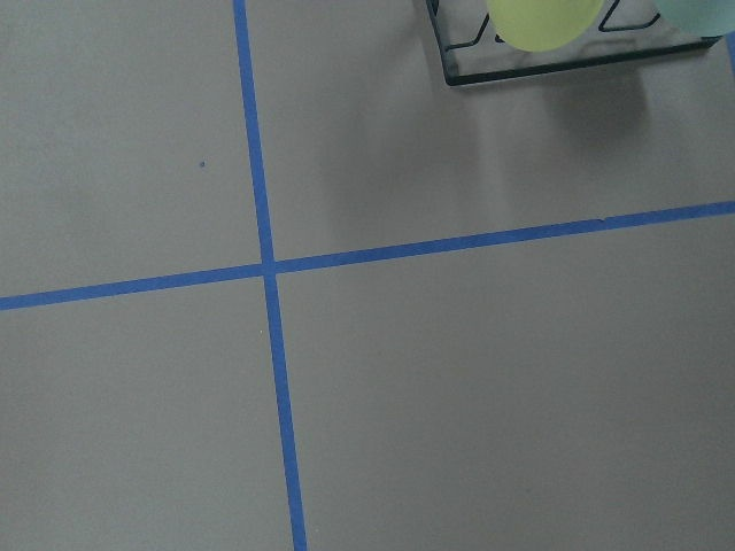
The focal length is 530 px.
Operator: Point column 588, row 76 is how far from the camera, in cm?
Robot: 43.9
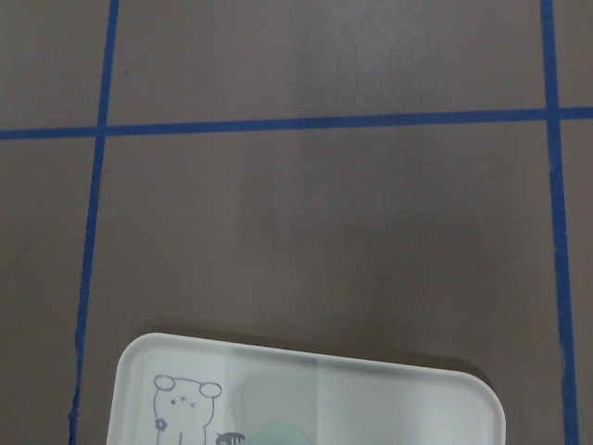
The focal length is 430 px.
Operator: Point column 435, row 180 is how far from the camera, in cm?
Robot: 35.5
